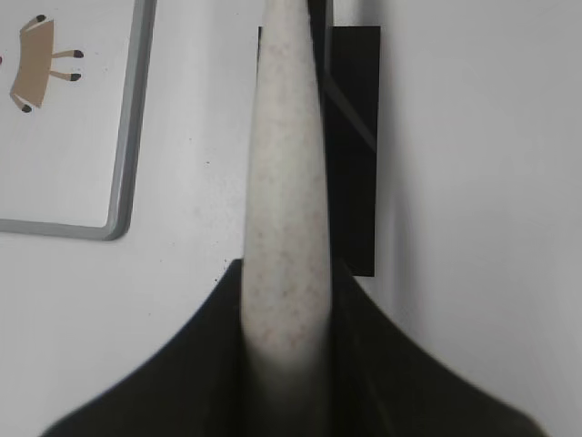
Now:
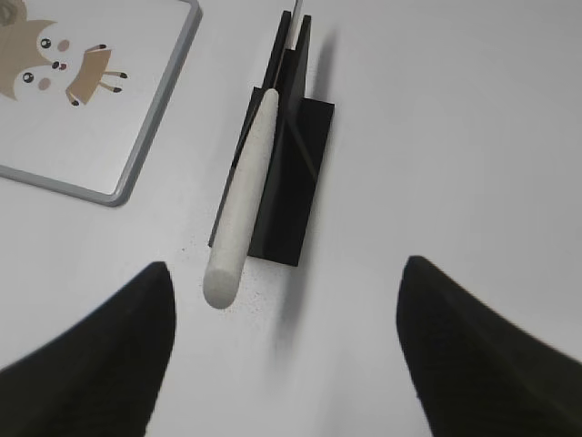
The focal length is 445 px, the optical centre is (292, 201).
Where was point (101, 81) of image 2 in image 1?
[51, 69]
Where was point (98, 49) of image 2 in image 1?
[37, 24]
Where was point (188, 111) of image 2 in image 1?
[177, 84]
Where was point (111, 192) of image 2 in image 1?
[104, 223]
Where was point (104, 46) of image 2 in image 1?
[43, 18]
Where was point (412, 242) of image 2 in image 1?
[532, 208]
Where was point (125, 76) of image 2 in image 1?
[81, 55]
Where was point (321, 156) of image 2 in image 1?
[376, 109]
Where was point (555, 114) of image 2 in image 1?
out of view
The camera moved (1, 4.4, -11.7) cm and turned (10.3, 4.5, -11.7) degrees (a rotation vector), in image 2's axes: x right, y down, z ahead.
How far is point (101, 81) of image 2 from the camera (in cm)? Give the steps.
In image 1: (51, 69)
Lens distortion: small
With the camera's turn undone = (51, 69) rotated by (-10.3, -4.5, 11.7) degrees = (41, 99)
Disparity in x = 41 - 101 = -60 px
Pixels from centre = 41 - 292 = -251 px
Depth = (focal length × move right - pixels from centre × move ahead) / disparity = (445 × 1 - (-251) × (-11.7)) / (-60) = (445 - 2936.7) / (-60) = -2491.7 / (-60) = 41.5 cm
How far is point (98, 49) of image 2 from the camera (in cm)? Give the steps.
In image 1: (37, 24)
Lens distortion: small
With the camera's turn undone = (37, 24) rotated by (-10.3, -4.5, 11.7) degrees = (40, 56)
Disparity in x = 40 - 98 = -58 px
Pixels from centre = 40 - 292 = -252 px
Depth = (focal length × move right - pixels from centre × move ahead) / disparity = (445 × 1 - (-252) × (-11.7)) / (-58) = (445 - 2948.4) / (-58) = -2503.4 / (-58) = 43.2 cm
